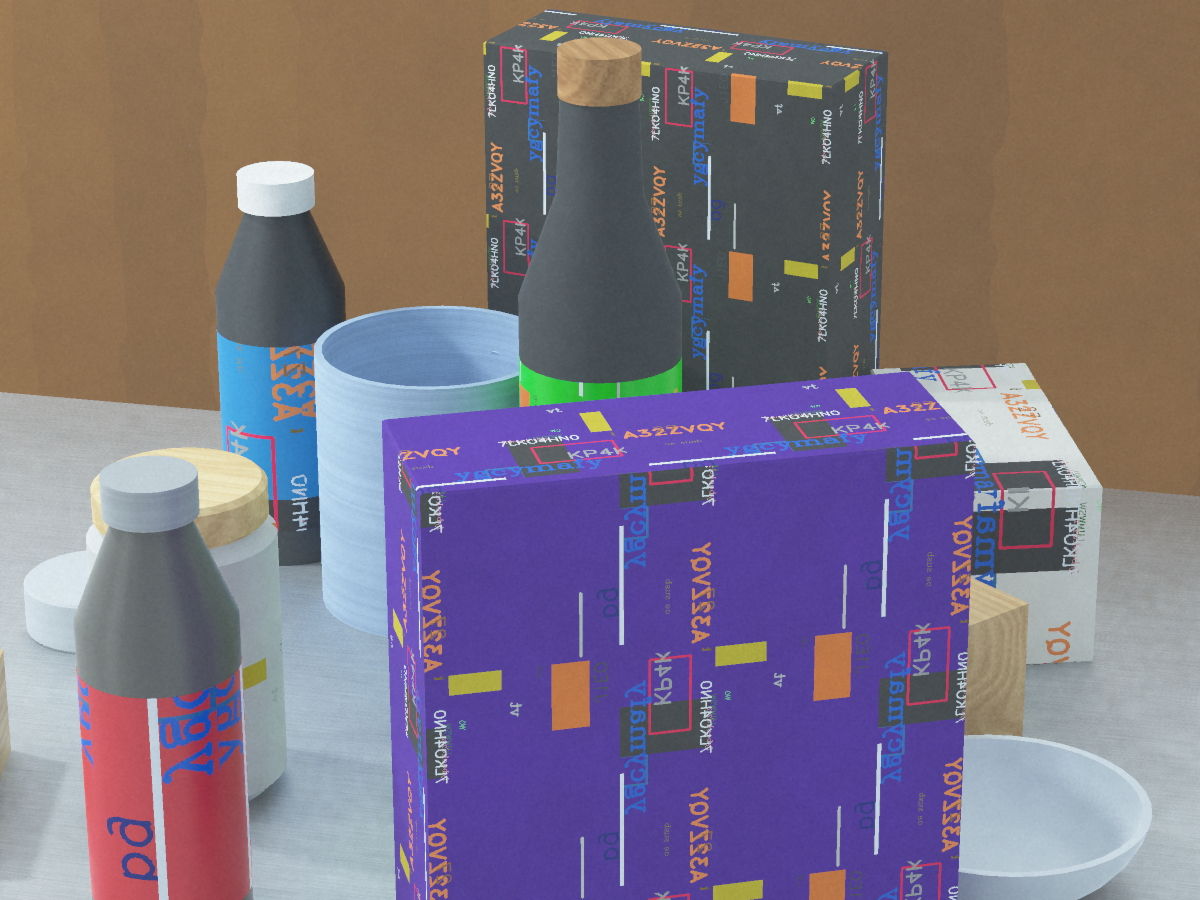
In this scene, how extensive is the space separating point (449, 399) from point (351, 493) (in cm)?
5.8

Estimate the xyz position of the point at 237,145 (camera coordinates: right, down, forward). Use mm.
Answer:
(-185, -155, 1742)

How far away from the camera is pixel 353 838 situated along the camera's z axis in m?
1.157

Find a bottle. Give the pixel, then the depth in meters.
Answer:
(277, 343), 1.331 meters

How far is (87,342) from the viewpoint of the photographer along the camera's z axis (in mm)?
1805

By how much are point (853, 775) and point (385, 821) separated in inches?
8.81

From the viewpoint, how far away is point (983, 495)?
125.1 cm

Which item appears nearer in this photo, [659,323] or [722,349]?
[659,323]

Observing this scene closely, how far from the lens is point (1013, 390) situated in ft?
4.410

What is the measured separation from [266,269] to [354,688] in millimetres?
174

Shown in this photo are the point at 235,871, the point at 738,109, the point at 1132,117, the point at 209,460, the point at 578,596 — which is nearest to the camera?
the point at 578,596

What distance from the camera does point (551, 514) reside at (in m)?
0.949

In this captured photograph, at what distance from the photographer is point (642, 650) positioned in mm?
971

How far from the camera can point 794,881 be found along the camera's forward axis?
3.320ft

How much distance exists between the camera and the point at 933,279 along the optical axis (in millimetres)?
1681

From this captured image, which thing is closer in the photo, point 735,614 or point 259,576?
point 735,614

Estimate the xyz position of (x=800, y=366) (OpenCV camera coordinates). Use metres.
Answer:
(0.078, -0.033, 1.333)

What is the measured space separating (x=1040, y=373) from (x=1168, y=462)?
7.7 centimetres
